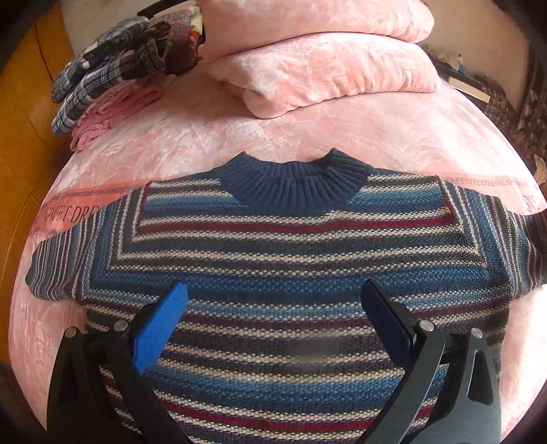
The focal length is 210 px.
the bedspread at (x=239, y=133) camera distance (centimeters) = 33.2
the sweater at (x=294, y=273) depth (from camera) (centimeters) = 19.0
